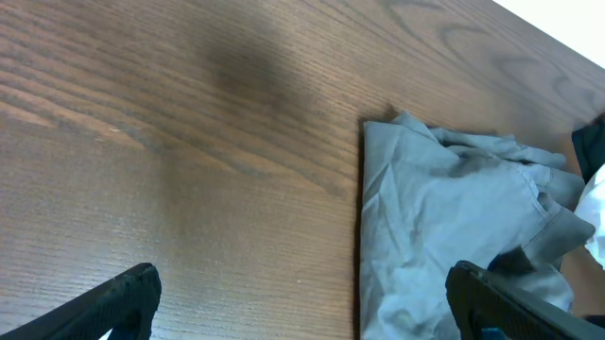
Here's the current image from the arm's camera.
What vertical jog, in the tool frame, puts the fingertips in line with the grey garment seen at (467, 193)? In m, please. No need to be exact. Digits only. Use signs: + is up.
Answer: -0.10
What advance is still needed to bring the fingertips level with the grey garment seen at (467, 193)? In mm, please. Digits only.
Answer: 227
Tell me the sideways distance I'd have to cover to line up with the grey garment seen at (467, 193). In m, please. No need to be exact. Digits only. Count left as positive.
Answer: -0.18
